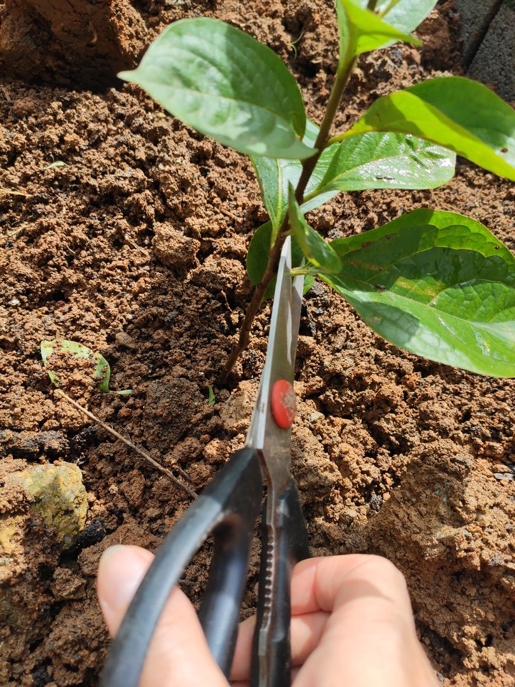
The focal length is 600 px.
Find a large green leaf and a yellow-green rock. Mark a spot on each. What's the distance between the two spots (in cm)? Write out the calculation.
Large green leaf: at (225, 87), depth ≈ 23.0 cm
Yellow-green rock: at (56, 497), depth ≈ 30.6 cm
Offset across the image ≈ 19.7 cm
Depth offset = 30.6 − 23.0 = 7.6 cm
Distance = √(offset across the image² + depth offset²) = √(19.7² + 7.6²) = 21.1 cm
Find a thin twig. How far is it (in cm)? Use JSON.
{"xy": [128, 444], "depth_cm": 33.1}
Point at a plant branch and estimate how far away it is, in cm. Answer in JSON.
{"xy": [283, 228], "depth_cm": 28.9}
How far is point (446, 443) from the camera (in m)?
0.334
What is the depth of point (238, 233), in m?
0.396
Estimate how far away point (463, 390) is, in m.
0.358
